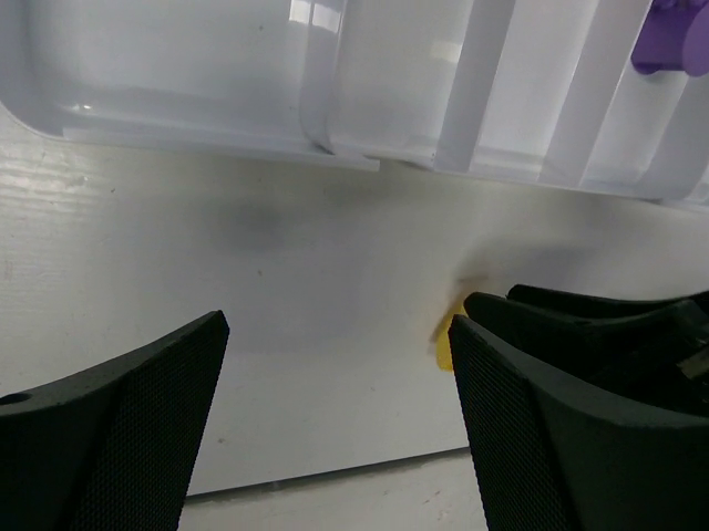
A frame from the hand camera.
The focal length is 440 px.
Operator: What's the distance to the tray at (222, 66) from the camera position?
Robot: 7.1 inches.
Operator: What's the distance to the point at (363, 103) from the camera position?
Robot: 8.2 inches.
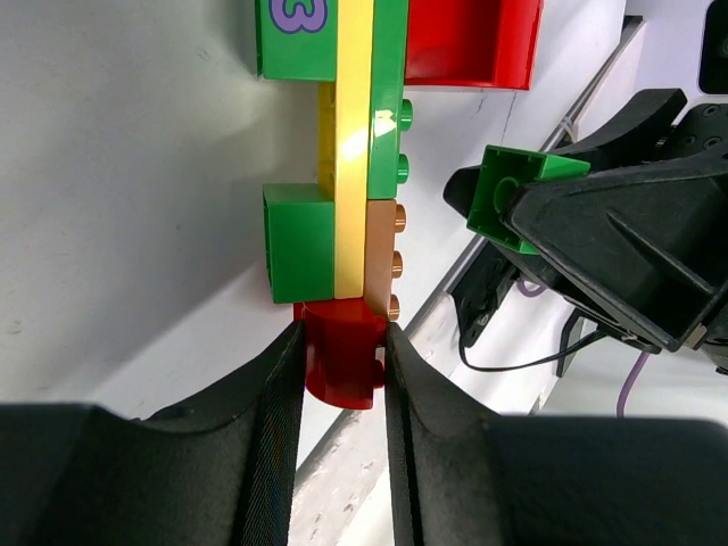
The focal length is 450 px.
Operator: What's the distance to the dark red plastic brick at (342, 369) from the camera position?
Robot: 5.4 inches.
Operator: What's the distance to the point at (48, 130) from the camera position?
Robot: 4.2 inches.
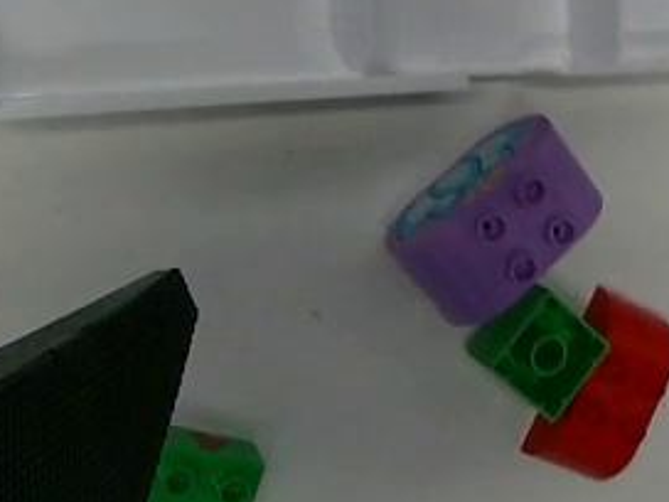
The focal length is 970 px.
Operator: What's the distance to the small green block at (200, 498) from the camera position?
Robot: 11.1 inches.
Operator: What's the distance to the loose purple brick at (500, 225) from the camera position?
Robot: 10.6 inches.
